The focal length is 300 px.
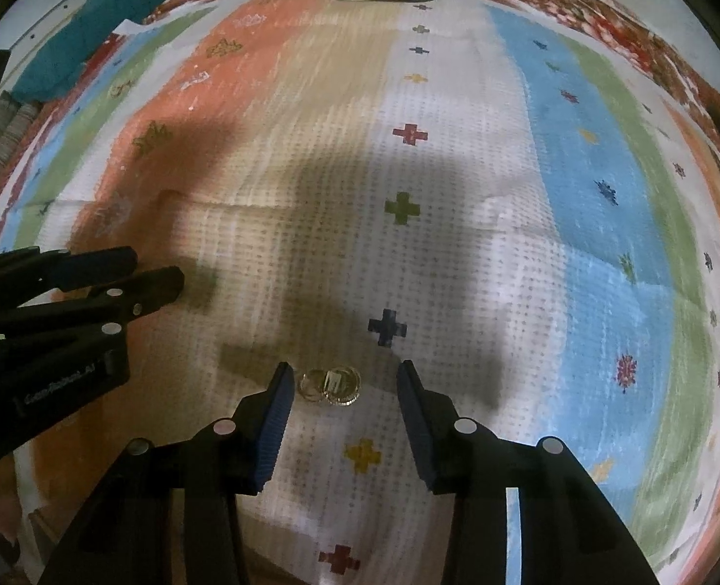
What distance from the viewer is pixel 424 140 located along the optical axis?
151mm

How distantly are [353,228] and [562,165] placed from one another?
0.468ft

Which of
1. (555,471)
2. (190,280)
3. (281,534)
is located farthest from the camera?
(190,280)

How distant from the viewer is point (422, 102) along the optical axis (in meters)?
0.16

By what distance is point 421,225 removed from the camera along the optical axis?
13.6 cm

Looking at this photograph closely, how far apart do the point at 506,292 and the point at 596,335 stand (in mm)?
59

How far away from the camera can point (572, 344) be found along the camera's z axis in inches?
4.53

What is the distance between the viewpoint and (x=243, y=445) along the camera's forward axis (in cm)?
6.9

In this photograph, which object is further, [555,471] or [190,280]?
[190,280]

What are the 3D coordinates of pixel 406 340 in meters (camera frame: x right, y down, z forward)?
(0.019, 0.020, 0.123)

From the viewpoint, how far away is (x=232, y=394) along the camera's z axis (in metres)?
0.12

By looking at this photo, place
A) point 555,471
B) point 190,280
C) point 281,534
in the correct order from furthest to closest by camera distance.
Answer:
point 190,280, point 281,534, point 555,471

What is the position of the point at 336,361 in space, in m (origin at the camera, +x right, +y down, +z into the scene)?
(-0.010, 0.029, 0.123)

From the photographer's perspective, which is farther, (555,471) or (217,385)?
(217,385)

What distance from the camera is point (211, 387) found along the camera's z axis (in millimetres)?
120

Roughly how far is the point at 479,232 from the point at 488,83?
0.14 meters

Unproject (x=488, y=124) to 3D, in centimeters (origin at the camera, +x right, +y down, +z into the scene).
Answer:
(8.2, -10.6, 15.5)

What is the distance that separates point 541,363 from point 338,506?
11.0 centimetres

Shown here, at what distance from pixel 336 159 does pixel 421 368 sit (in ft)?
0.37

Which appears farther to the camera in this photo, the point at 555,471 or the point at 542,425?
the point at 542,425

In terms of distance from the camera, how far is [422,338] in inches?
4.82

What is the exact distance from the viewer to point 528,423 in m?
0.11

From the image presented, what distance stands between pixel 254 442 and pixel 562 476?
3.15 inches
